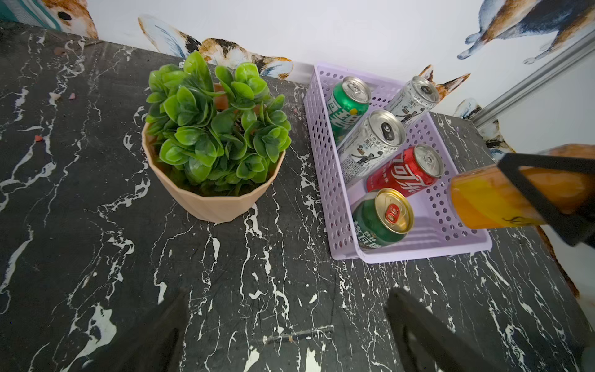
**Tell me the distance from the viewpoint to the dark green can located at (383, 214).
a. 2.430 meters b. 1.127 meters c. 0.242 meters d. 0.523 meters**
c. 0.242 meters

**Tell me the distance from the viewpoint to the lavender basket.
a. 0.251 meters b. 0.399 meters**
b. 0.399 meters

**Tell me the distance from the viewpoint to the red can located at (414, 169).
a. 0.674 meters b. 0.308 meters c. 0.140 meters**
b. 0.308 meters

**Tell me the distance from the viewpoint to the orange can located at (488, 202).
a. 0.104 meters b. 0.227 meters c. 0.048 meters d. 0.496 meters**
b. 0.227 meters

